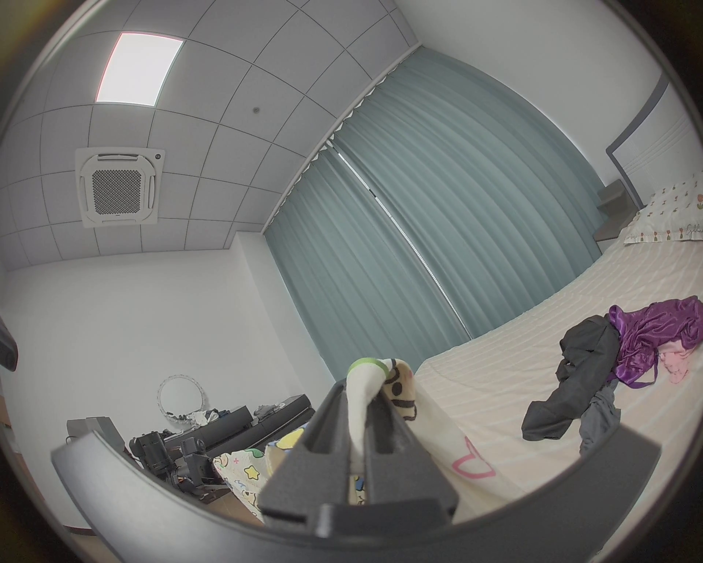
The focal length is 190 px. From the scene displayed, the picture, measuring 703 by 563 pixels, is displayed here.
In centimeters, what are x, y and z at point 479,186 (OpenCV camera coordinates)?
(98.5, -73.2, 118.9)

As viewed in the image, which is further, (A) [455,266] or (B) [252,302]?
(B) [252,302]

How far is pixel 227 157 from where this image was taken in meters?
1.519

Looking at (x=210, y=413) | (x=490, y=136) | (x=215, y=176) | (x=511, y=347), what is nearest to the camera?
(x=511, y=347)

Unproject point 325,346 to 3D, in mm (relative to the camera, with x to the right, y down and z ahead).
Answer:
(-320, 812, 2286)

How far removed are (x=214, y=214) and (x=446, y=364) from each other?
9.451 feet

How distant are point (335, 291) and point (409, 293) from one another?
832 millimetres

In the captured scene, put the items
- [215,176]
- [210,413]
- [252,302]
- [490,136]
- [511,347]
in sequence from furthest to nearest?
1. [252,302]
2. [215,176]
3. [210,413]
4. [490,136]
5. [511,347]

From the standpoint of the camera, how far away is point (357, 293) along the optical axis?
6.361ft

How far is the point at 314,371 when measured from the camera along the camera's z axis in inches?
84.64

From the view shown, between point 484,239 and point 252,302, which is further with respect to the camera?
point 252,302

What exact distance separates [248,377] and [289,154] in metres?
2.661

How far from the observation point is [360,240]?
1843 mm

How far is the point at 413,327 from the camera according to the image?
1627mm

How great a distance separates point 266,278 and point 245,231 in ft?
2.890

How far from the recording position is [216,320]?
2.033 metres

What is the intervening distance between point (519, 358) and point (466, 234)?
1.008m

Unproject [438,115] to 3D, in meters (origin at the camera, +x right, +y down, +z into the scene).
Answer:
(0.772, -1.462, 1.239)

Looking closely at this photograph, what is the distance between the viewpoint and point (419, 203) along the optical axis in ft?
4.853

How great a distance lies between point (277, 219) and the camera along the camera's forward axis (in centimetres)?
263.2

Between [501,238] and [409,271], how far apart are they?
0.782 metres

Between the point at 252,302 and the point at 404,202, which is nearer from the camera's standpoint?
the point at 404,202

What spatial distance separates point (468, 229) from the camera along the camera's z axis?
4.232 ft
